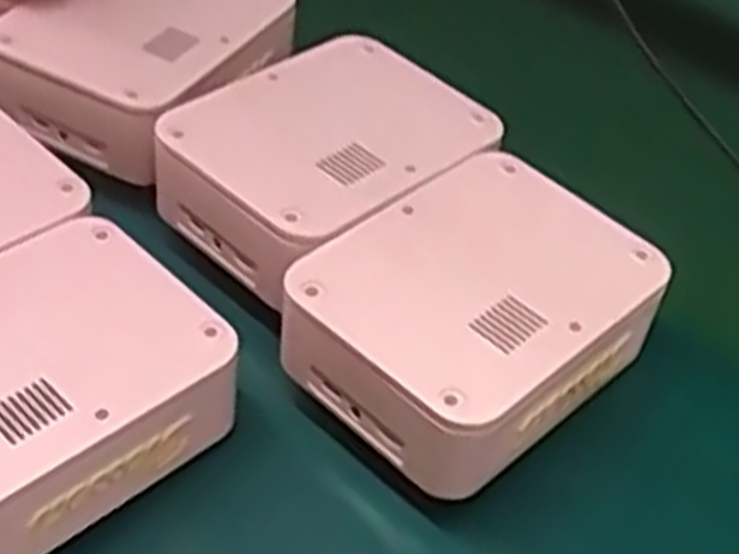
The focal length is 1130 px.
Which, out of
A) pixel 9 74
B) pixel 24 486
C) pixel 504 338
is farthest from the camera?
pixel 9 74

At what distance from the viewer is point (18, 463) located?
1.173ft

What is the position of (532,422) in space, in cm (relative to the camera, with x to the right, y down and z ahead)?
(5.8, 5.2, 39.8)

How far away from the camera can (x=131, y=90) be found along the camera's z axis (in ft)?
1.570

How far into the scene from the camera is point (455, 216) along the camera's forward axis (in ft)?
1.438

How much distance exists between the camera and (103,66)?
48.3 cm

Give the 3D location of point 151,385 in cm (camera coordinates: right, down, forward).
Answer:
(-7.4, 3.7, 38.5)

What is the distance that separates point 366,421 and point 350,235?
0.234 feet

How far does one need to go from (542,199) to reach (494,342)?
8.2 cm

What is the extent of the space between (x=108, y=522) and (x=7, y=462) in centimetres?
6.0

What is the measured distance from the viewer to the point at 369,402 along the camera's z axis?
0.395 meters

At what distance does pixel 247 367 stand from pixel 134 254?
61 millimetres

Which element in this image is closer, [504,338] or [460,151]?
[504,338]

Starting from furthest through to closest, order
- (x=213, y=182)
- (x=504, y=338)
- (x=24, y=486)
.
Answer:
(x=213, y=182)
(x=504, y=338)
(x=24, y=486)

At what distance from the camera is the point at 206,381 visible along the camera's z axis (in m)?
0.396

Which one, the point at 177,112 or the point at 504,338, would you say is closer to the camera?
the point at 504,338

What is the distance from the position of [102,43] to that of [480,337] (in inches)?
8.68

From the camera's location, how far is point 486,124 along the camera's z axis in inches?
19.11

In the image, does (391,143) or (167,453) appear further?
(391,143)

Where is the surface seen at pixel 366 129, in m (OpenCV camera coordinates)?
(-0.001, -0.062, 0.476)

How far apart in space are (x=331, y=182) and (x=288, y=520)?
134 millimetres

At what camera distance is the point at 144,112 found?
1.531 feet

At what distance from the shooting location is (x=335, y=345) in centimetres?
40.2
